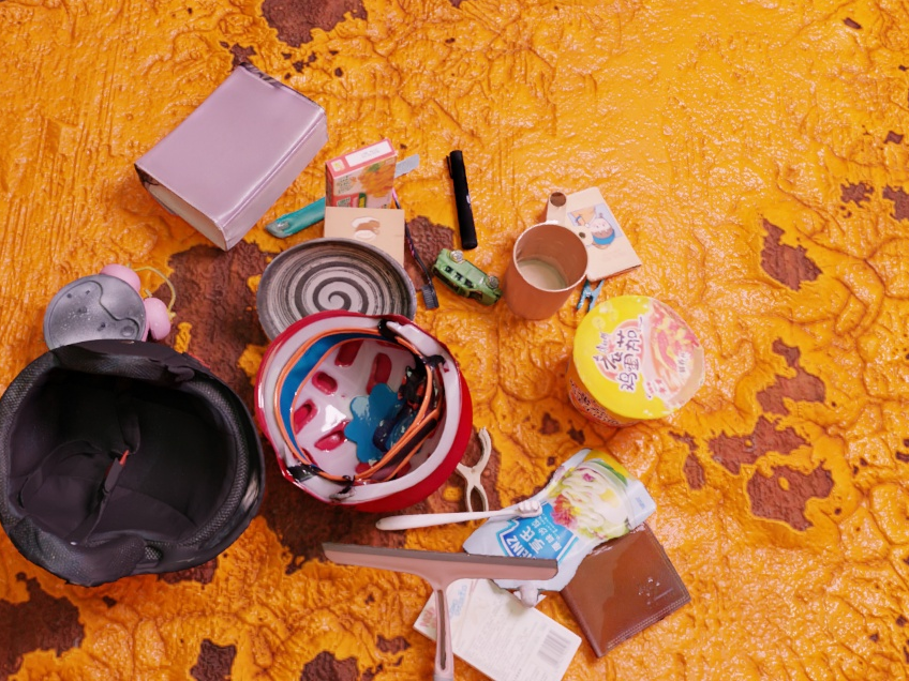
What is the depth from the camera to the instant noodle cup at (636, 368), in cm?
108.9
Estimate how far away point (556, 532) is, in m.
1.03
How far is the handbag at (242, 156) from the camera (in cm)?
118.9
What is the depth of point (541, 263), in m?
1.10
